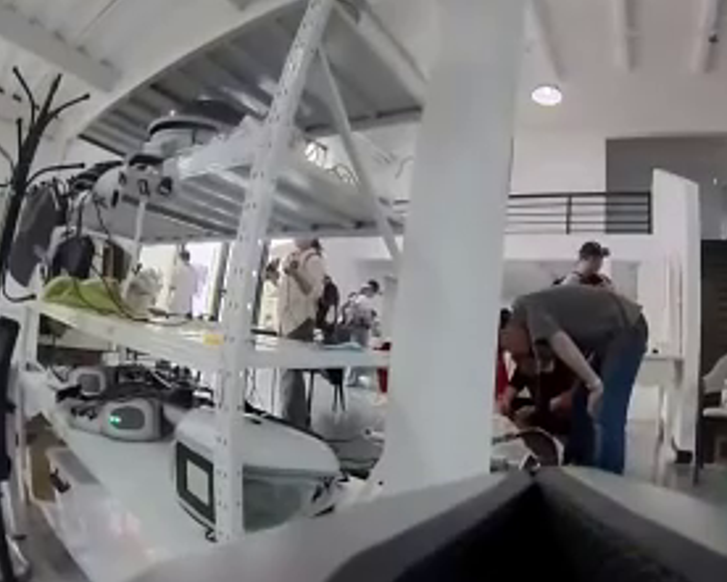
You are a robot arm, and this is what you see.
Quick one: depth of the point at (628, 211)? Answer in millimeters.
5238 millimeters
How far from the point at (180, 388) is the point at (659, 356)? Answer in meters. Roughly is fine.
2.61 meters
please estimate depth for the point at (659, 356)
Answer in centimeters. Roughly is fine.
206 centimeters
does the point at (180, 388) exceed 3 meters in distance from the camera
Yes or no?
No
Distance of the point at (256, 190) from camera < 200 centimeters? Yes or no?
Yes
